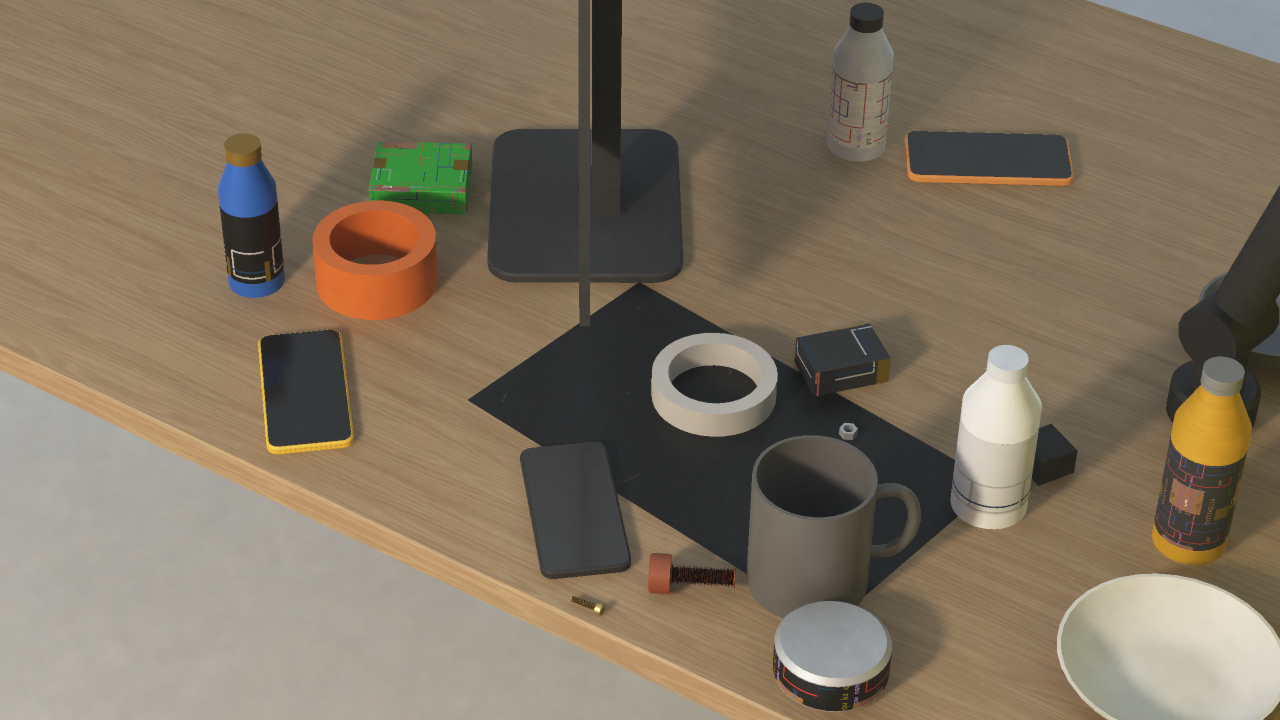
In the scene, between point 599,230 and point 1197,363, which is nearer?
point 1197,363

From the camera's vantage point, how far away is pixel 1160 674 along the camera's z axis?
190.3 centimetres

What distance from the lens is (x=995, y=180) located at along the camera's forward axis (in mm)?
2366

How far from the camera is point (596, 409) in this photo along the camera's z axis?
83.67 inches

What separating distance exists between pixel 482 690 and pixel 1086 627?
42.91 inches

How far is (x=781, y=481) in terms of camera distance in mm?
1964

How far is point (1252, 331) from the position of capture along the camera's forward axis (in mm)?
2042

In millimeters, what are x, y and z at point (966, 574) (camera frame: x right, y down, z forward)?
(248, 163, 1985)

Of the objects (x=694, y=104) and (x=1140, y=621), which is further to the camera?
(x=694, y=104)

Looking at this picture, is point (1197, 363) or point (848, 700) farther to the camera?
point (1197, 363)

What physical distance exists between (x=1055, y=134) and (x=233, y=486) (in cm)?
117.3

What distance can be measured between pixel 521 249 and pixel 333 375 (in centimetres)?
22.5

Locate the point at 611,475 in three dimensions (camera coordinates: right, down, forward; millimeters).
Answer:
(-22, 91, 2053)

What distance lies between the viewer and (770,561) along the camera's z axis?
6.297ft

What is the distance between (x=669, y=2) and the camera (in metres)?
2.60

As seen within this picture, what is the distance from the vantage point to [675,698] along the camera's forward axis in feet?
9.40

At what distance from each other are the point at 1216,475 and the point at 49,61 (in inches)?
47.38
